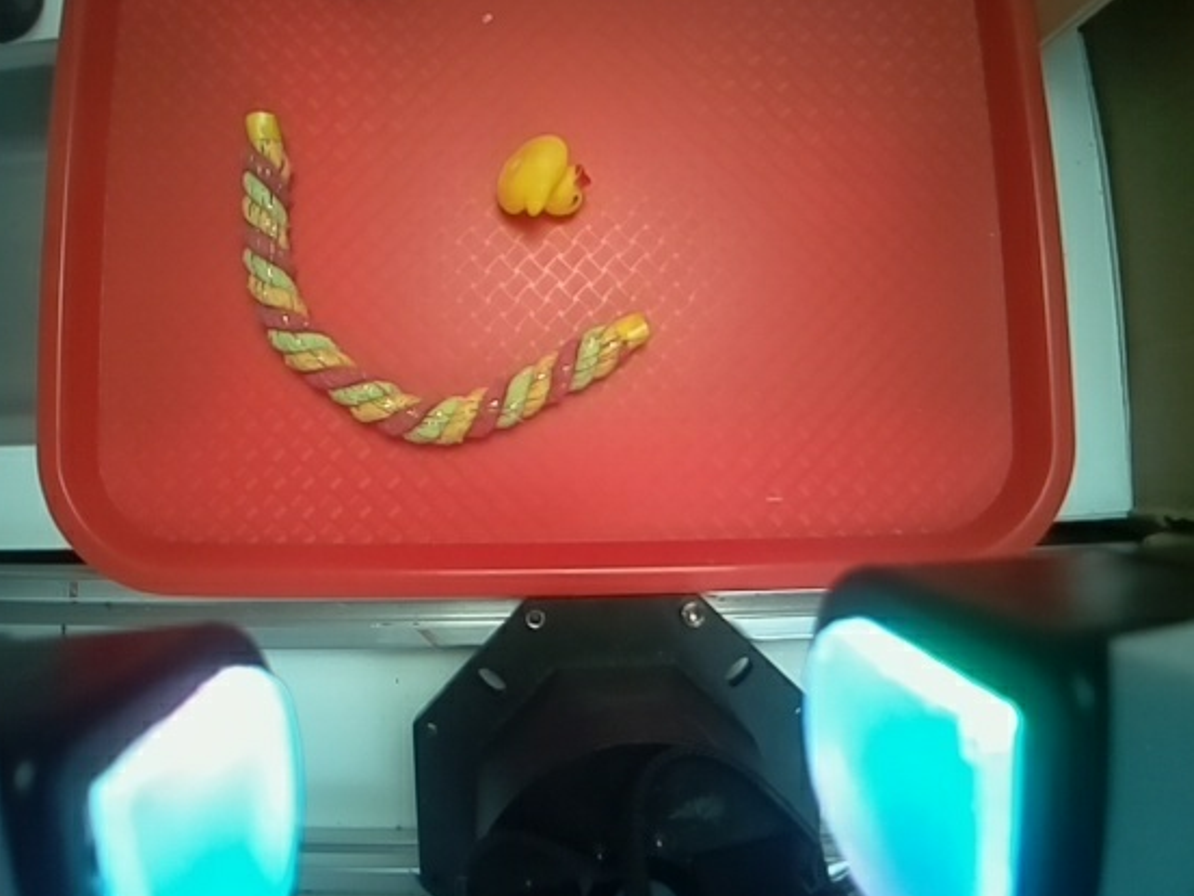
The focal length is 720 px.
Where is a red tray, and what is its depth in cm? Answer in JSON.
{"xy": [788, 78], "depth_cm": 29.2}
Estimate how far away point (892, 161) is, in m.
0.29
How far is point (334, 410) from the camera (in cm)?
27.9
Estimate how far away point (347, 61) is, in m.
0.29
